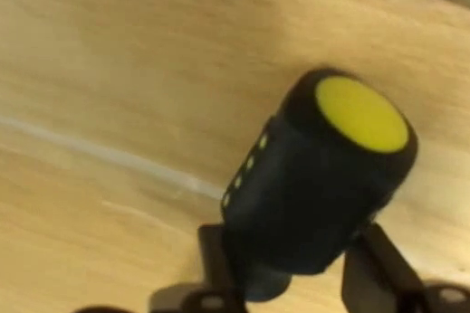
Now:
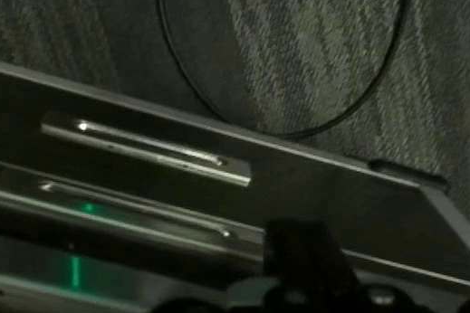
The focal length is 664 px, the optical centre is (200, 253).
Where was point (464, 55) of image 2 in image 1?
out of view
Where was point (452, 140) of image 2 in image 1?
out of view
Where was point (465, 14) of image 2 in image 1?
out of view
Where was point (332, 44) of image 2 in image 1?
out of view
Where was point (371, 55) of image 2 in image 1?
out of view
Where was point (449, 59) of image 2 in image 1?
out of view
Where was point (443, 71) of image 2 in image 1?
out of view
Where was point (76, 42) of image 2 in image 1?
out of view
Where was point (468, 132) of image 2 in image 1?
out of view
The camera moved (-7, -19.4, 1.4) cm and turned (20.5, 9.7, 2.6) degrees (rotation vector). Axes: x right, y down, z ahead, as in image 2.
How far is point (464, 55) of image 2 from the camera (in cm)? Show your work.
Same point in image 1: out of view, so can't triangulate
Estimated depth ~ 98.8 cm
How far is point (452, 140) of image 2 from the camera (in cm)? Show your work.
Same point in image 1: out of view, so can't triangulate
Estimated depth ~ 103.6 cm
